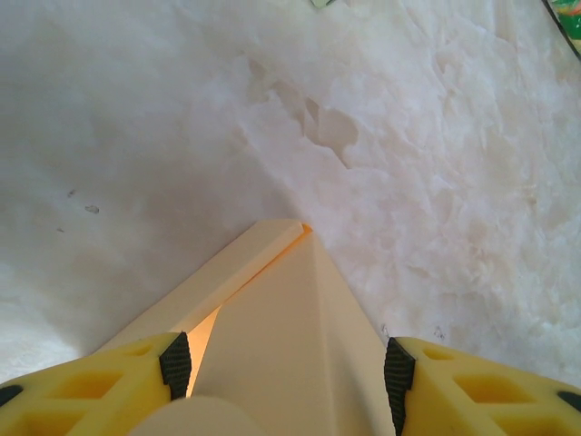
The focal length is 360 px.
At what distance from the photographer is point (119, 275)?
15.1 cm

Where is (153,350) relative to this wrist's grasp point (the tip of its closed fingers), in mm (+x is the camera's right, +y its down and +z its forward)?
(-30, -6, -15)

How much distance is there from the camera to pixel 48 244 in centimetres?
13.8

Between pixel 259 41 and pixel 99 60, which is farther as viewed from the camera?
pixel 259 41

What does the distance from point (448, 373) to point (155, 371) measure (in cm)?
5.8

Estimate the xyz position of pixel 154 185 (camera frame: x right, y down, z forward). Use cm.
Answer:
(-5.7, -1.6, 15.7)

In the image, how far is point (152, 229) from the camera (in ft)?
0.515

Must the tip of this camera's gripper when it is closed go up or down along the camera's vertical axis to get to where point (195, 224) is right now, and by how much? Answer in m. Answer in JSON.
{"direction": "up", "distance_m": 0.032}

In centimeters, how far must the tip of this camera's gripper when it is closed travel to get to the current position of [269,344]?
1.0

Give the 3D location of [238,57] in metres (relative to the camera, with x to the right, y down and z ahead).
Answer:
(-0.023, -0.080, 0.174)

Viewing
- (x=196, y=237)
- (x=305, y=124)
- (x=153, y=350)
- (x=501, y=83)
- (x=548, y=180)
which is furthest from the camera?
(x=548, y=180)

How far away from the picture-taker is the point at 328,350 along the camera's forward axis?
0.095 metres

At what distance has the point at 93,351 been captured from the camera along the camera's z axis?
14.6cm

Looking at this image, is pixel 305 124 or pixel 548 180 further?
pixel 548 180

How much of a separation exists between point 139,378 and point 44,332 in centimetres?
9.9

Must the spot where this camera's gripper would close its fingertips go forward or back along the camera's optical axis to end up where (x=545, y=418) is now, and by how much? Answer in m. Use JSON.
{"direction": "back", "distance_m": 0.037}

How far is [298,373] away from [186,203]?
0.101 metres

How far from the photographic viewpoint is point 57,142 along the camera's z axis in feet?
0.455

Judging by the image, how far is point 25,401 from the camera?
0.058 metres

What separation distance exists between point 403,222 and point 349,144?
0.065 metres

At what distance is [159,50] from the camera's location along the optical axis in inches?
6.16

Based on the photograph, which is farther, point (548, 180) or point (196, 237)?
point (548, 180)

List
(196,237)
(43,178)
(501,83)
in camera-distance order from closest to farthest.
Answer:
(43,178), (196,237), (501,83)

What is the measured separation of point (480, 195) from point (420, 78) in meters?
0.102

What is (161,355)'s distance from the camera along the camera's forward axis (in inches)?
2.98

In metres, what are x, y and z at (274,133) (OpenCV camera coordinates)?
(-0.005, -0.045, 0.185)

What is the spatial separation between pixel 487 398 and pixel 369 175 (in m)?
0.160
